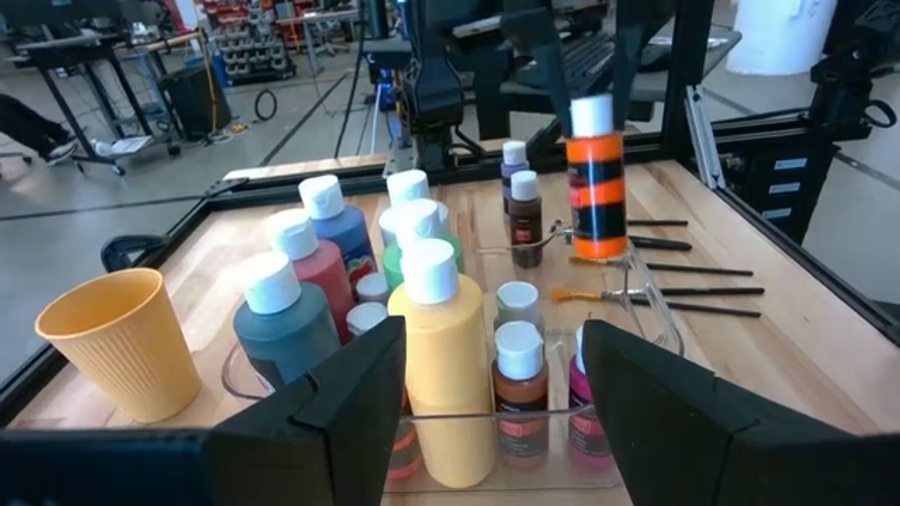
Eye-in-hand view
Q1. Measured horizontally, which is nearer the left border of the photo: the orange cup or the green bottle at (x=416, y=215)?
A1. The orange cup.

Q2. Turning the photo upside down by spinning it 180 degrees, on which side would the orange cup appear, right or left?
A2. Right.

